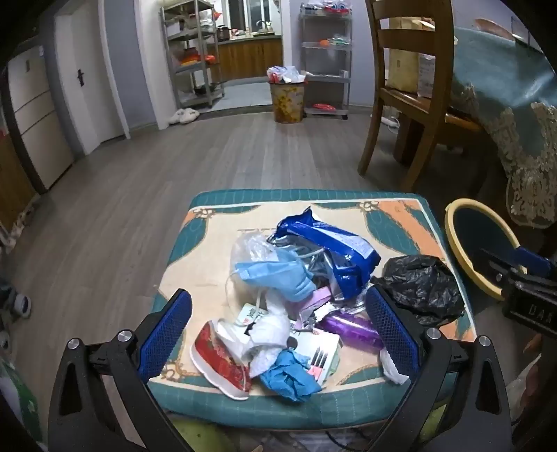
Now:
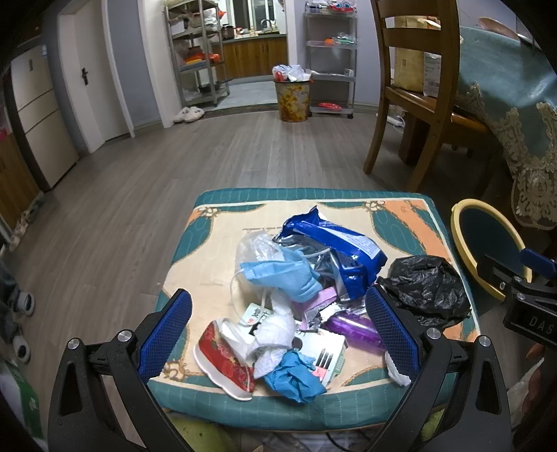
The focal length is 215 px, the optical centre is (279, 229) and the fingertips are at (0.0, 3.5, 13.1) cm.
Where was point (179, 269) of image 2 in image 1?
[175, 271]
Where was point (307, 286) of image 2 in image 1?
[301, 286]
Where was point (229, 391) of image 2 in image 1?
[226, 391]
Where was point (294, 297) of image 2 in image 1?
[289, 297]
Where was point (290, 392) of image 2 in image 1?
[285, 391]
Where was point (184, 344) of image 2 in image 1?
[180, 344]
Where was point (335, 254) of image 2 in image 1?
[329, 254]
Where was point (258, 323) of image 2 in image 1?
[253, 323]
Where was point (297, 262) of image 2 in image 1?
[291, 262]
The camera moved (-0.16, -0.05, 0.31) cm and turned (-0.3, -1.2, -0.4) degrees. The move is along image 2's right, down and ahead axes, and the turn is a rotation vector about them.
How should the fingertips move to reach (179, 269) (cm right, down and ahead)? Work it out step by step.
In image 1: (175, 271)
Lens distortion: too large to triangulate
Depth ≈ 31.6 cm
Right of the camera ≈ -16.1 cm
Down from the camera ≈ 6.5 cm
Offset = (right, down, depth) - fingertips = (-16.1, 6.5, 31.6) - (0.0, 3.5, 13.1) = (-16.1, 3.0, 18.5) cm
Between the fingers? no
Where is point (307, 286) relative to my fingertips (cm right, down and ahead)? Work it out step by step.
In image 1: (301, 286)
Lens distortion: small
Corrected for the turn = (301, 286) rotated by (0.3, 1.2, 0.4) degrees = (305, 285)
Parallax in x = 305 - 307 = -2 px, too small to triangulate
Depth ≈ 21.6 cm
Right of the camera ≈ 2.9 cm
Down from the camera ≈ 5.9 cm
Offset = (right, down, depth) - fingertips = (2.9, 5.9, 21.6) - (0.0, 3.5, 13.1) = (2.9, 2.4, 8.5) cm
Between the fingers? no
